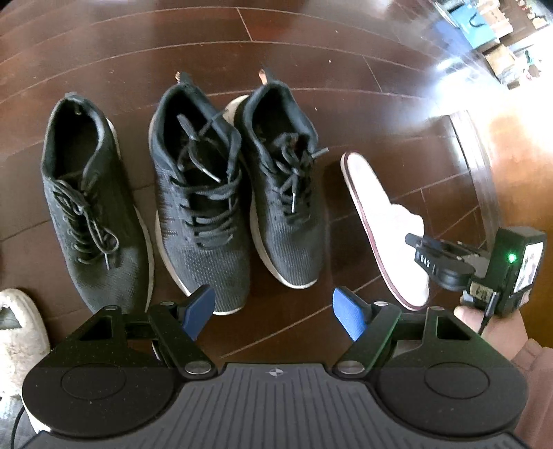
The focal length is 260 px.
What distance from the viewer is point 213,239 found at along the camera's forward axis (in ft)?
0.875

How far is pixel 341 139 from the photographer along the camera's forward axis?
42.4 centimetres

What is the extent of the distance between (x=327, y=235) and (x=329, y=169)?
0.107 m

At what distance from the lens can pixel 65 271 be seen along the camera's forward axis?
234mm

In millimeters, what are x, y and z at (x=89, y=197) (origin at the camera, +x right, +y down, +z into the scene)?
(-185, -34, 205)

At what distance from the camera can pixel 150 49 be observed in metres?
0.301

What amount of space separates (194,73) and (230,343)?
0.395 meters

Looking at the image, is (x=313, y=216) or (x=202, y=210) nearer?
(x=202, y=210)

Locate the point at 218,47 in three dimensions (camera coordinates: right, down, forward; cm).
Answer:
(-9.9, -31.3, 34.9)

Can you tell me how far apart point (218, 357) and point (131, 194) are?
0.236m

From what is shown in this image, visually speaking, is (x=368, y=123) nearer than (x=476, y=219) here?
Yes

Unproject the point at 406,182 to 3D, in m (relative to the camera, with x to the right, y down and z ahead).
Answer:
(0.269, -0.103, 0.485)

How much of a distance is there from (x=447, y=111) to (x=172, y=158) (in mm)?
846

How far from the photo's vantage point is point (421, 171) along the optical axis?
0.514 m

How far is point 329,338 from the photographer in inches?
14.71

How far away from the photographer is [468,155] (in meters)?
0.623

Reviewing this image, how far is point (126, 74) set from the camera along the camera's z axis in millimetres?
285

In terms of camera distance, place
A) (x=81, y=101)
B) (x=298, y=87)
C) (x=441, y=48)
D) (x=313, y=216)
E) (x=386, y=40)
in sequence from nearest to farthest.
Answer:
(x=81, y=101)
(x=313, y=216)
(x=298, y=87)
(x=386, y=40)
(x=441, y=48)

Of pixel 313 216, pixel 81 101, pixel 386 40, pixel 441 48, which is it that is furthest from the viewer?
pixel 441 48

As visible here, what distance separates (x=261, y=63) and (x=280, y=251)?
0.323 m

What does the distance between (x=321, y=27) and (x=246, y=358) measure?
26.61 inches

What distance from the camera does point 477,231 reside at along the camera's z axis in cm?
62.5

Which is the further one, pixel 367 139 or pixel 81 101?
pixel 367 139
